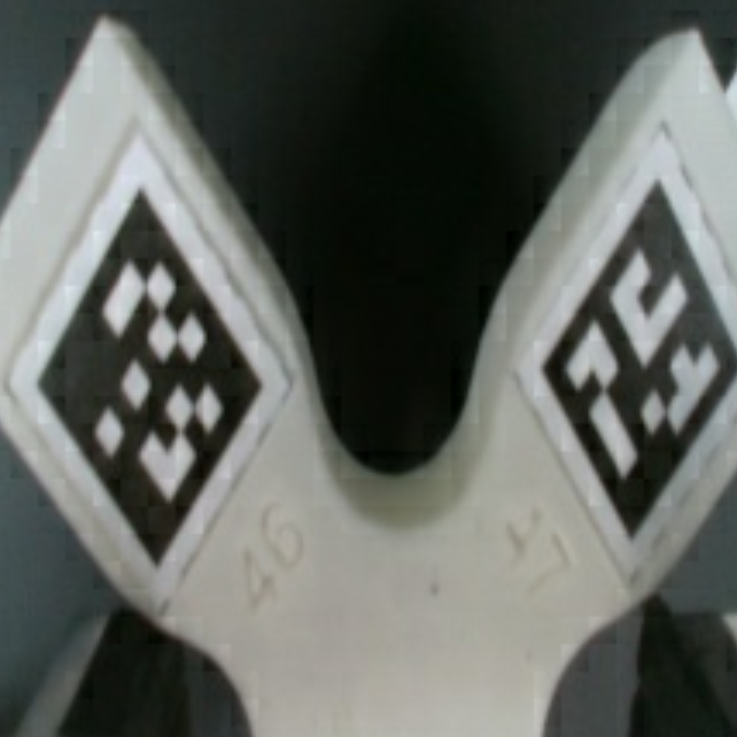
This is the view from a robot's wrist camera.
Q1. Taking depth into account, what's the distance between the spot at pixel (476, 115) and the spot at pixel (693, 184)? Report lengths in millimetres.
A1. Approx. 49 millimetres.

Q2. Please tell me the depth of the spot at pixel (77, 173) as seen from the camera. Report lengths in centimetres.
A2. Approx. 6.0 centimetres.

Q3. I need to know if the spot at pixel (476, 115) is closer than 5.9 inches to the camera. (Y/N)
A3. Y.

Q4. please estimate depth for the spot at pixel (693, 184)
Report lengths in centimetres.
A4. Approx. 6.1 centimetres.

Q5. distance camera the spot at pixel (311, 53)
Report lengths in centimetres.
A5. Approx. 10.1 centimetres.

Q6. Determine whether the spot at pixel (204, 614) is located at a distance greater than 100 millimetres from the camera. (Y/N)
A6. N.

